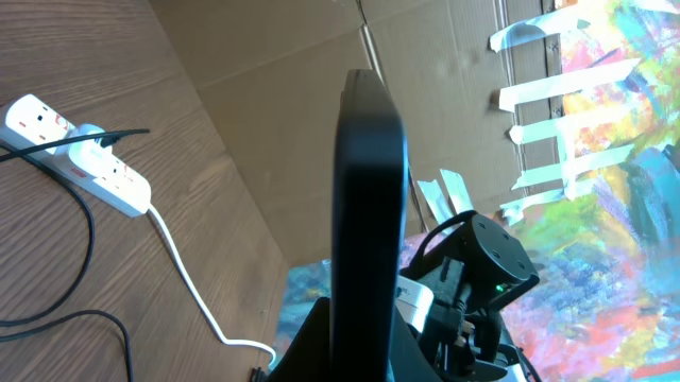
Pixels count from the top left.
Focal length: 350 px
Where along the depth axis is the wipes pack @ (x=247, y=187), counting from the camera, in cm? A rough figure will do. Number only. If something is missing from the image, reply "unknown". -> unknown
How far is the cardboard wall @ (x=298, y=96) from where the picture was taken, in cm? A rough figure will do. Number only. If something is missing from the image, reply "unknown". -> 86
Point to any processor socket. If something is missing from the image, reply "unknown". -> unknown
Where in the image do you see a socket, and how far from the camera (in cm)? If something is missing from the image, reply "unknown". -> (x=80, y=149), 41 centimeters
